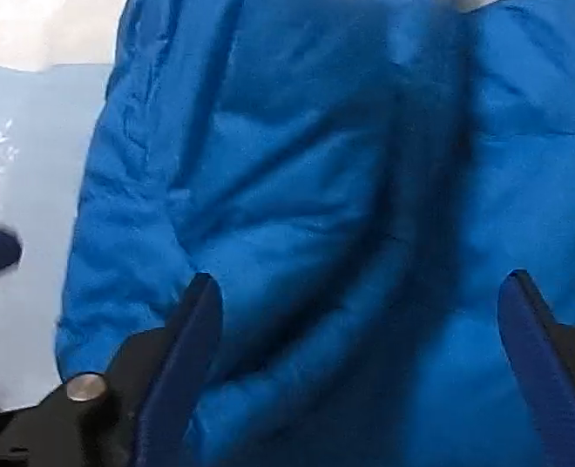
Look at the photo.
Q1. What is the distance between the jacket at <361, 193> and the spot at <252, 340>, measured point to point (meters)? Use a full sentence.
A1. In the real scene, the jacket at <361, 193> and the spot at <252, 340> are separated by 0.057m, point to point.

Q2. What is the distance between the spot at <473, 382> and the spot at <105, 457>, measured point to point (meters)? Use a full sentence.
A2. In the real scene, the spot at <473, 382> and the spot at <105, 457> are separated by 0.121m, point to point.

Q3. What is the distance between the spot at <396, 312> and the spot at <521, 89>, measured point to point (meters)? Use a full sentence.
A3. In the real scene, the spot at <396, 312> and the spot at <521, 89> are separated by 0.088m, point to point.

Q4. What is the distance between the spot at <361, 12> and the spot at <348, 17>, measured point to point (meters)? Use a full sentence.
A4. In the real scene, the spot at <361, 12> and the spot at <348, 17> are separated by 0.006m, point to point.

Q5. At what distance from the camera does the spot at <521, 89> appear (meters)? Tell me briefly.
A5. The depth of the spot at <521, 89> is 0.164m.

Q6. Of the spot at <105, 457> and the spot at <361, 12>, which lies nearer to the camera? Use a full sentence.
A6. The nearer to the camera, of the spot at <105, 457> and the spot at <361, 12>, is the spot at <105, 457>.

